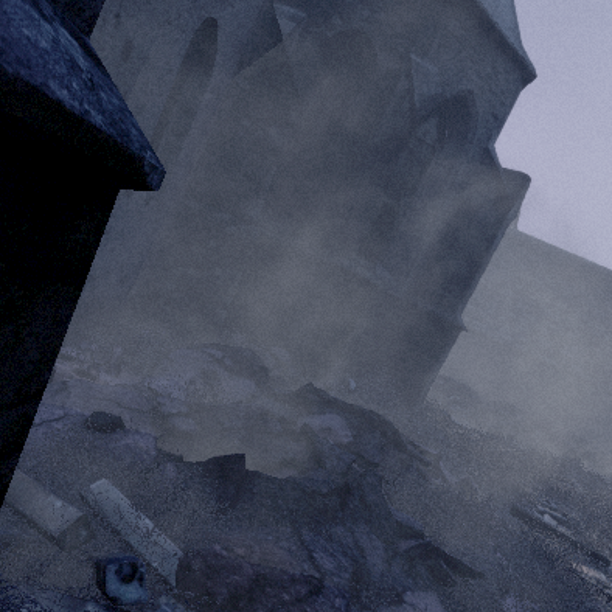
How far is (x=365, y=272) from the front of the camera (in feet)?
27.0

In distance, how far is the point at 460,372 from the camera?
23.8 metres

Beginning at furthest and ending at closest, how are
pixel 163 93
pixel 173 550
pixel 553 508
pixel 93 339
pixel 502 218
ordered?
pixel 502 218
pixel 553 508
pixel 93 339
pixel 163 93
pixel 173 550

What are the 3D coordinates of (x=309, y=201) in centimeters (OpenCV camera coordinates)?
(2, -202, 973)

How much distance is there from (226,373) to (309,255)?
3.65 m

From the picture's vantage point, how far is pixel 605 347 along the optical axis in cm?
2533

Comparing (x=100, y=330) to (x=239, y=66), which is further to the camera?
(x=239, y=66)

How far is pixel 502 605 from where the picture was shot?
3929 mm

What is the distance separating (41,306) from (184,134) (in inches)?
222

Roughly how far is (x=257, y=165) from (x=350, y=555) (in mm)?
5449

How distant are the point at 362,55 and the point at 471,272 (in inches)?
186

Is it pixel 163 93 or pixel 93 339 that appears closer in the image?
pixel 163 93

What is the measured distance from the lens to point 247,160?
7133 mm

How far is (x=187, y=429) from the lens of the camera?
12.2ft

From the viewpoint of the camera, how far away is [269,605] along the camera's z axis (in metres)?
2.44

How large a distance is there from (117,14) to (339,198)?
241 inches

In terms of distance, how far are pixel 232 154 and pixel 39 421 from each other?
4.91m

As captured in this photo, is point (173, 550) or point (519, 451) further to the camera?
point (519, 451)

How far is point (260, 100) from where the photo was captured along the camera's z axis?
7.00 metres

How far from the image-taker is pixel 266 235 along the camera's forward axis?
909cm

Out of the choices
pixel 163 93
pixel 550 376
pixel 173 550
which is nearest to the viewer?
pixel 173 550

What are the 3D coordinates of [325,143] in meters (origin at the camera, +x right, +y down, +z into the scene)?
(0.32, -3.11, 9.72)

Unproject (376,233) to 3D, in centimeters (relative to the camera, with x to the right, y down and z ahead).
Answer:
(110, -116, 830)
